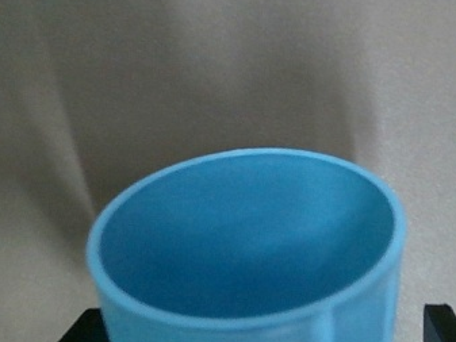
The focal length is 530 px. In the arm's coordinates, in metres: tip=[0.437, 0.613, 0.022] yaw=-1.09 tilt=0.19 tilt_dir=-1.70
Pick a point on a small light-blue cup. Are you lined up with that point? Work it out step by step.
Small light-blue cup: pixel (242, 265)
Where the gripper would land: (270, 315)
Error right in the image: about -0.008 m
Error up in the image: about 0.015 m
Image right, in the arm's axes = (cos(yaw), sin(yaw)) = (cos(-1.09), sin(-1.09)) = (0.462, -0.887)
Image up, in the arm's axes = (-sin(yaw), cos(yaw)) = (0.887, 0.462)
Move = error right * image right + error up * image up = -0.008 * (0.462, -0.887) + 0.015 * (0.887, 0.462) = (0.010, 0.014) m
Goal = tip + move = (0.437, 0.613) + (0.010, 0.014) = (0.447, 0.627) m
Length of the move = sqrt(0.010^2 + 0.014^2) = 0.017 m
Lined up (within 0.02 m)? 0.017 < 0.02, so yes
